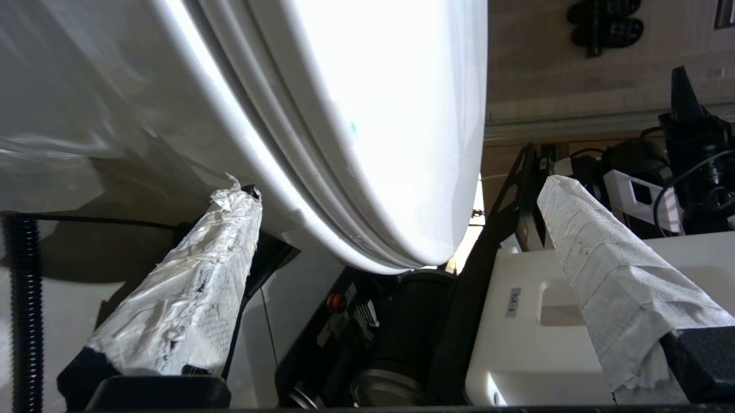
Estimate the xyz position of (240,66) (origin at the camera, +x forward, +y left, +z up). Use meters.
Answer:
(0.128, 0.044, 0.050)

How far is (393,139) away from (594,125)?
1.21 metres

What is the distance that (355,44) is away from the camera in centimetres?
14.2

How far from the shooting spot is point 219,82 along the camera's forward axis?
0.13m

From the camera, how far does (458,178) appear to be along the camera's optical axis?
29.0cm

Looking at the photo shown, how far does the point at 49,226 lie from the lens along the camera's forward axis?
0.43 m

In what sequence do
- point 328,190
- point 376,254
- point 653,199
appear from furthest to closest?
1. point 653,199
2. point 376,254
3. point 328,190

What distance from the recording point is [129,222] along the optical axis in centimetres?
49.1

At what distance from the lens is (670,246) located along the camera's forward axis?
14.01 inches

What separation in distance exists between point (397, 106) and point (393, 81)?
1.2 centimetres

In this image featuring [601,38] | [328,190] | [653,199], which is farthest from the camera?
[601,38]

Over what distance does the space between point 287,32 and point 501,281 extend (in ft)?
1.17

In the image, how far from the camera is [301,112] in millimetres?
136

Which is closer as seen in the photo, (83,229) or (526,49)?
(83,229)

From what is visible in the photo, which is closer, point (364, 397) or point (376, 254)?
point (376, 254)

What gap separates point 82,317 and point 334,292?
0.32 meters

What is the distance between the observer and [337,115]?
137mm

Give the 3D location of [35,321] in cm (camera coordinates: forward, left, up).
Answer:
(41.8, 37.6, -12.6)

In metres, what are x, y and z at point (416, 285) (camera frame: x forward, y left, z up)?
(0.509, -0.067, -0.102)

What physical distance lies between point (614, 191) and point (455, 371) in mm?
419

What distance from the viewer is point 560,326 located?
1.045 ft

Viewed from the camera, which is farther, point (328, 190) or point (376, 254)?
point (376, 254)

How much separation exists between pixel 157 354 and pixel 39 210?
1.616 ft
